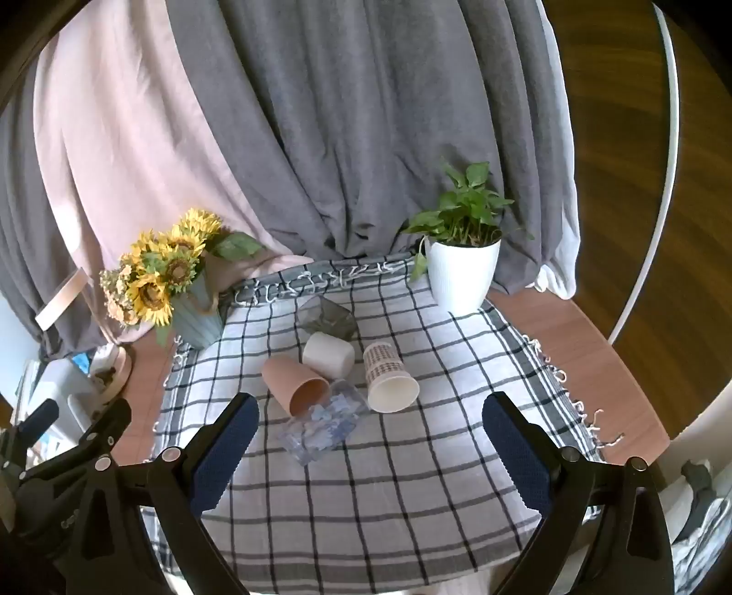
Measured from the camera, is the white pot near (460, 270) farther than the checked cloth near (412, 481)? Yes
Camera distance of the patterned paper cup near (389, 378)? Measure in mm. 363
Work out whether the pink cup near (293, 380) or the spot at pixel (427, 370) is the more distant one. spot at pixel (427, 370)
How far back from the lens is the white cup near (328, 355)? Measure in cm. 42.2
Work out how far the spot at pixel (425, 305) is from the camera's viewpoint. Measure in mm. 563
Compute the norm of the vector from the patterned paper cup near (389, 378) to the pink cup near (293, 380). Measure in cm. 13.1
